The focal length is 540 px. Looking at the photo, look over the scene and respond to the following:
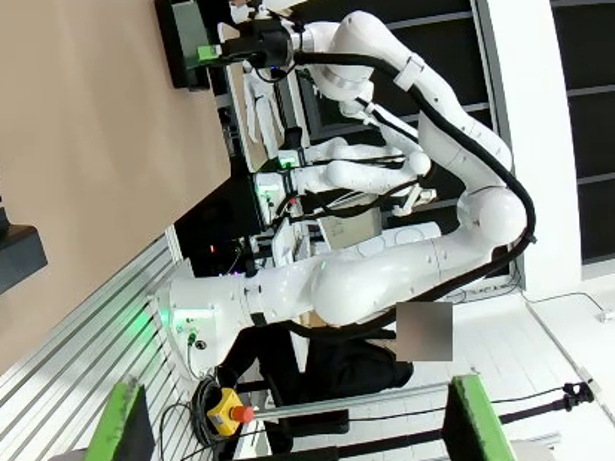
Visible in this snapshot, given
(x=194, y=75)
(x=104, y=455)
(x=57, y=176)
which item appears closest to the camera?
(x=104, y=455)

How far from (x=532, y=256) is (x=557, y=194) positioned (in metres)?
0.659

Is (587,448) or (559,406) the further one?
(587,448)

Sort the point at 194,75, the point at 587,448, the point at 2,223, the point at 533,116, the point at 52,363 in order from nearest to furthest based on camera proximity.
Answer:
the point at 2,223 < the point at 52,363 < the point at 194,75 < the point at 587,448 < the point at 533,116

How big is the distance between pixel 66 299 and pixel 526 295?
522.6 centimetres

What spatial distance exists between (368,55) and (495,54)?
13.411 feet

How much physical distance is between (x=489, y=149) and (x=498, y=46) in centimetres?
402.5

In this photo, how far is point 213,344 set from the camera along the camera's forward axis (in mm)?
1050

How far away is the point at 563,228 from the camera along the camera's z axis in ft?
16.000

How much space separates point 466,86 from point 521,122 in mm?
621

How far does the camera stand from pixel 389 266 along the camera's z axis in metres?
0.994

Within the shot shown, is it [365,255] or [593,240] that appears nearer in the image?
[365,255]

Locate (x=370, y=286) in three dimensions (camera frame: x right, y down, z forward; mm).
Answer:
(115, 103, 985)

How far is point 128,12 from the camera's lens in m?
0.714

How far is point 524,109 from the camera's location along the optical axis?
458.7 cm

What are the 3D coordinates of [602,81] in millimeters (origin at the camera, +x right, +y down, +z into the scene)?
(2843, -1452, 4537)

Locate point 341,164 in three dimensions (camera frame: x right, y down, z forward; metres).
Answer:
(0.136, -0.264, 2.133)

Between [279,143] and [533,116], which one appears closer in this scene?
[279,143]

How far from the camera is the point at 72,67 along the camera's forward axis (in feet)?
1.739

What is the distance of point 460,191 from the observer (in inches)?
201.52

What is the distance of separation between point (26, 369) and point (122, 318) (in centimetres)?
28.2

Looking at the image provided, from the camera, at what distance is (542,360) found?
4.025 metres

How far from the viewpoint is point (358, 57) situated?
37.99 inches
